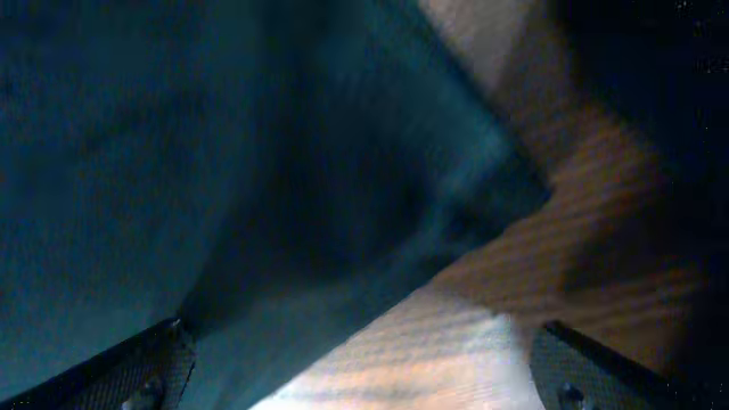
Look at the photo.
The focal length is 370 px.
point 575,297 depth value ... 103 mm
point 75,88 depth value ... 101 mm
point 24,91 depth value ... 103 mm
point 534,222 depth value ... 99 mm
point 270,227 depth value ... 106 mm
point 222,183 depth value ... 104 mm
